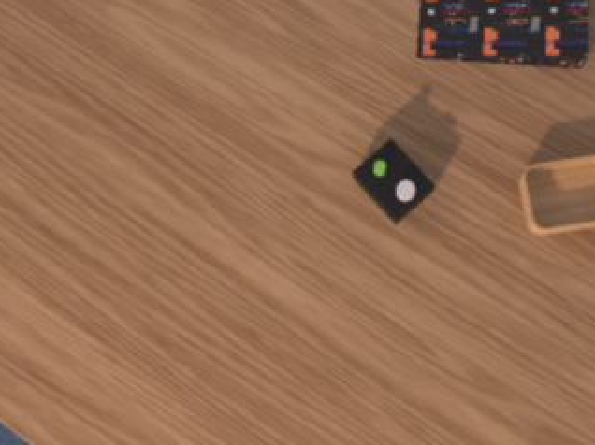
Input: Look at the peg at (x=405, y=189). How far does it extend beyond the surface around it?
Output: 1.3 centimeters
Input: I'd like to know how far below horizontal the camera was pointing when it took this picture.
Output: 78°
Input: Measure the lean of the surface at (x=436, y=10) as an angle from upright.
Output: 80°
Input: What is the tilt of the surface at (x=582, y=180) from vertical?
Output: 90°
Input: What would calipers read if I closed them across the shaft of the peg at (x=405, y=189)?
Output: 1.9 centimeters
